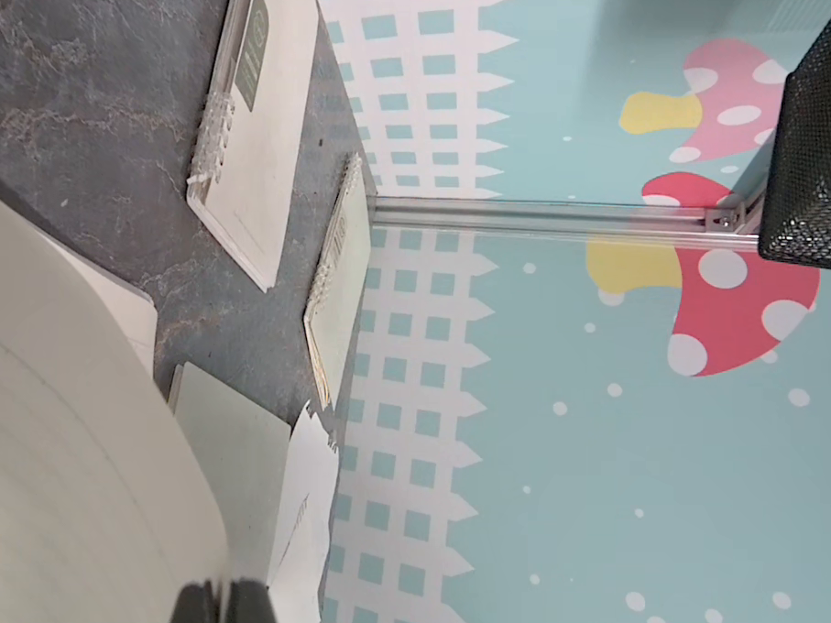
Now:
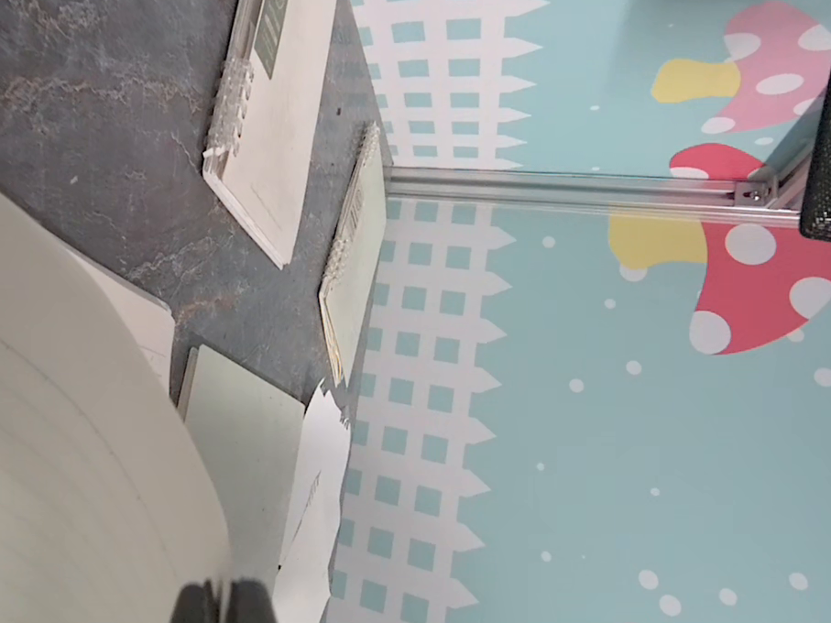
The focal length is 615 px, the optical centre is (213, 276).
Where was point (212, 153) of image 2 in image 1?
[195, 180]
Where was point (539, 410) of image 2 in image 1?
[524, 433]
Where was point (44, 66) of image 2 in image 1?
[37, 99]
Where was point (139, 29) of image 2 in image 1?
[126, 66]
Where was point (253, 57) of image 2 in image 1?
[234, 90]
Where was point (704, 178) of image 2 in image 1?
[675, 205]
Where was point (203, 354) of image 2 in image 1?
[189, 371]
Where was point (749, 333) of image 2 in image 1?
[725, 355]
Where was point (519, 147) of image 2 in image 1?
[498, 176]
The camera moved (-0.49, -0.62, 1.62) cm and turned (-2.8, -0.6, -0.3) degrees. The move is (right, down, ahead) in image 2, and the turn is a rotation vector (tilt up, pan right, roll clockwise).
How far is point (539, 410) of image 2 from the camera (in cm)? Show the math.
In image 1: (524, 433)
Lens distortion: small, but non-square pixels can throw off triangulation
Estimated depth ≈ 74.7 cm
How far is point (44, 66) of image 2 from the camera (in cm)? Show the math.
In image 1: (37, 99)
Lens distortion: small, but non-square pixels can throw off triangulation
Estimated depth ≈ 19.4 cm
